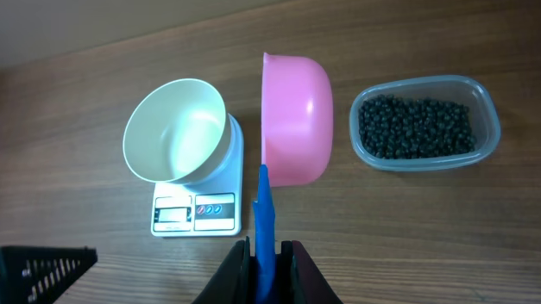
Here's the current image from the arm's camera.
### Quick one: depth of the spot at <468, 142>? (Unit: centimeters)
34.9

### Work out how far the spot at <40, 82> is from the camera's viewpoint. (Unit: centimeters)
72.2

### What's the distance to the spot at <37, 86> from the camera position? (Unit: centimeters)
71.7

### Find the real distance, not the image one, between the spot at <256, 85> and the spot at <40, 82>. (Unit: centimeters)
61.5

